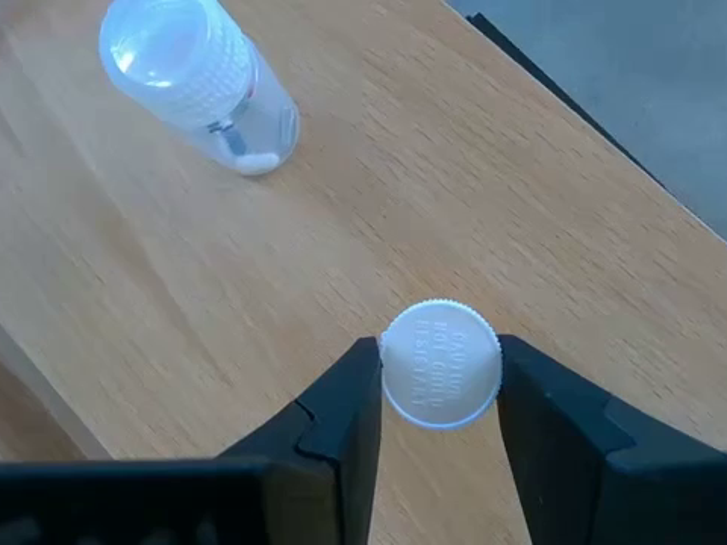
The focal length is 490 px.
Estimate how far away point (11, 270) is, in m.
0.170
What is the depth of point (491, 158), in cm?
15.2
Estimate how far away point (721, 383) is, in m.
0.143
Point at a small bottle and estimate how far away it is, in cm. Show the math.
Position in the image: (212, 91)
Endpoints: (168, 122), (238, 28)
Apparent size = √((238 − 168)² + (122 − 28)²) = 117 px
True size ≈ 3.0 cm
Depth = focal length × true size ÷ apparent size = 490 × 3.0 ÷ 117 = 12.6 cm
